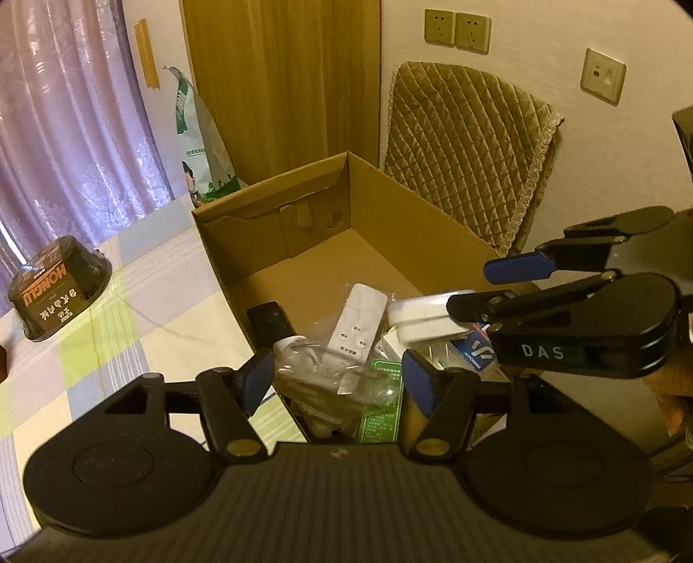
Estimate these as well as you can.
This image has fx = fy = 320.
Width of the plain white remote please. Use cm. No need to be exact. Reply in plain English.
It measures about 4 cm.
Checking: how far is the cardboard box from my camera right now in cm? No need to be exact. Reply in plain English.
Estimated at 45 cm.
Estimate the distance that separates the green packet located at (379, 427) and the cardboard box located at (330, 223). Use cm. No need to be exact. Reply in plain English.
About 29 cm apart.
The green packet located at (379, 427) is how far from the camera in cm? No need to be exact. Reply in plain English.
Approximately 23 cm.
